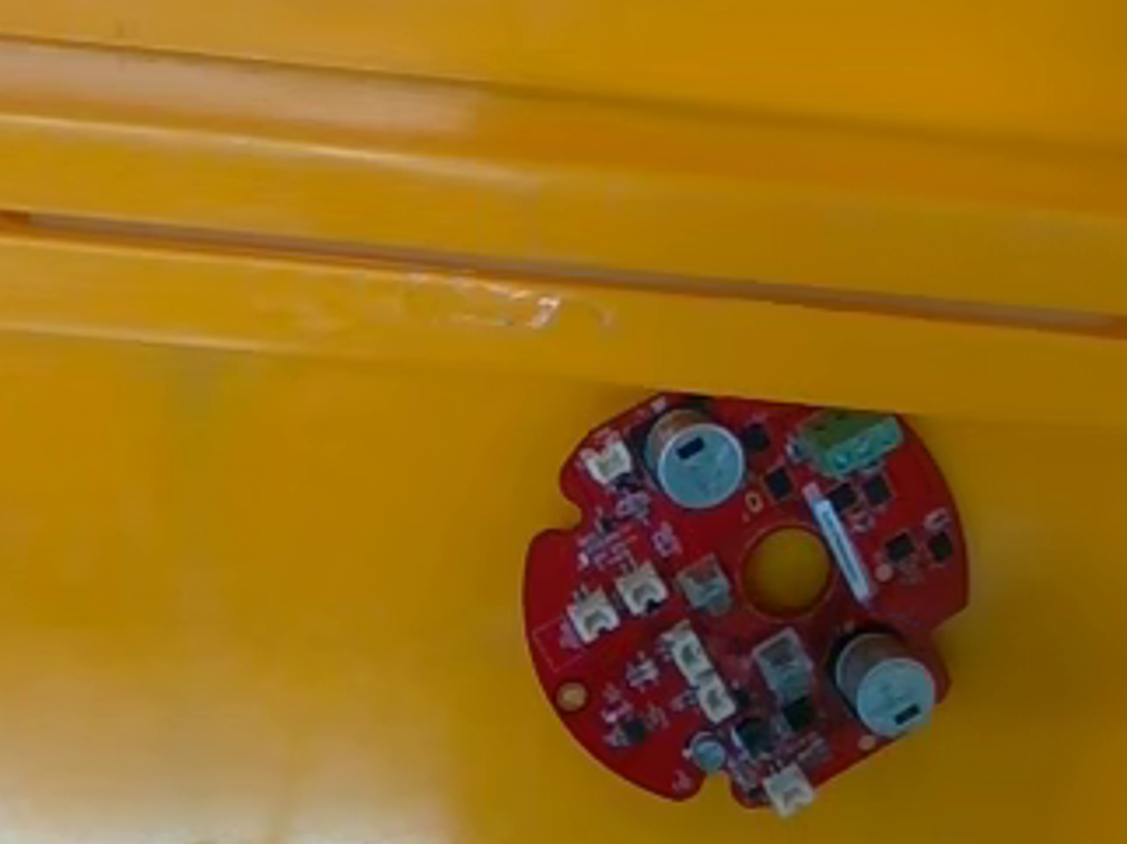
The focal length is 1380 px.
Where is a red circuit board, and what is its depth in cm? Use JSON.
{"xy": [610, 611], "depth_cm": 27.2}
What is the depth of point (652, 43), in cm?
25.8
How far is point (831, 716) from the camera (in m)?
0.283
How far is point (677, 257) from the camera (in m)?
0.204
